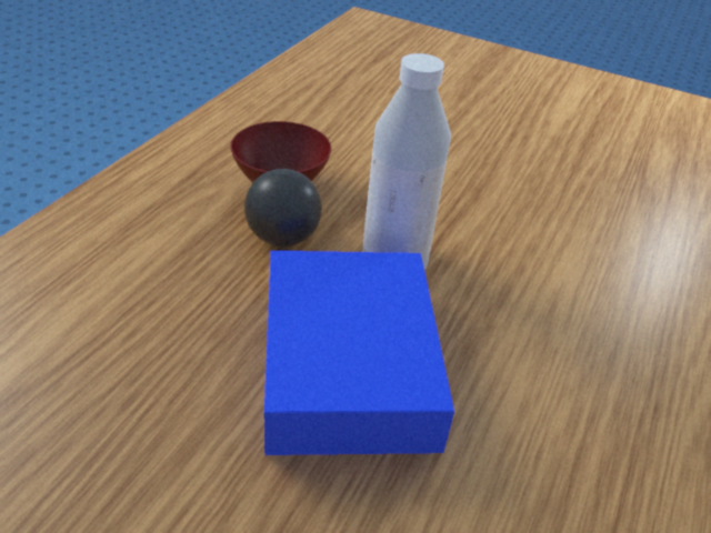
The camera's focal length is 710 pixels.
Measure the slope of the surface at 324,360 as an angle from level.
about 0°
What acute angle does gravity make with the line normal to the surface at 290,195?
about 38°
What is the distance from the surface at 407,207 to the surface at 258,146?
about 21.0 cm
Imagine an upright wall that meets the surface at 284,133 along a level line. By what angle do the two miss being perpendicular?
about 66°
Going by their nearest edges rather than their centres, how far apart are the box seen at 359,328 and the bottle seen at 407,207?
about 1.8 cm
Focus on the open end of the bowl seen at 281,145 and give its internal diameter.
about 9.0 cm
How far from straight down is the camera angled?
about 50°
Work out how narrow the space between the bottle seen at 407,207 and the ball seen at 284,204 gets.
about 3.8 cm
